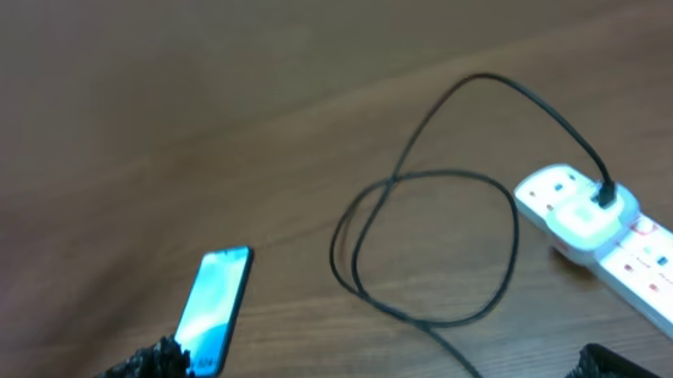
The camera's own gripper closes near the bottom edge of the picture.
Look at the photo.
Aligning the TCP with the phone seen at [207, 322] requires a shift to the left.
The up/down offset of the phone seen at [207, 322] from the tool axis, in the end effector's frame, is 21.9 centimeters down.
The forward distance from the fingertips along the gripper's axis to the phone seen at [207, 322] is 28.1 centimeters.
